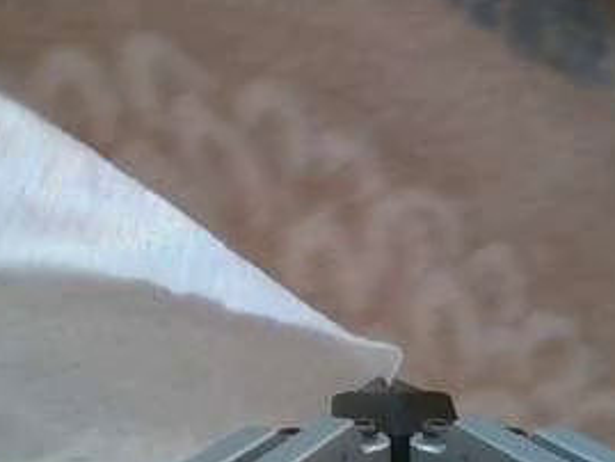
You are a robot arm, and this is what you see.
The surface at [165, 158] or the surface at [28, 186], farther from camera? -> surface at [165, 158]
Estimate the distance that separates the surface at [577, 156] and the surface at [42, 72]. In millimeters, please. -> 384
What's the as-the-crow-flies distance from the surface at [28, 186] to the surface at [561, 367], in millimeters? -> 267
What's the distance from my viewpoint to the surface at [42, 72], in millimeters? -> 318
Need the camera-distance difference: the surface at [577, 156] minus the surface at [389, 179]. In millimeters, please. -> 169
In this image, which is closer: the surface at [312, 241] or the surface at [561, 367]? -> surface at [312, 241]
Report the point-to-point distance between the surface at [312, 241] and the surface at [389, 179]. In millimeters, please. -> 80
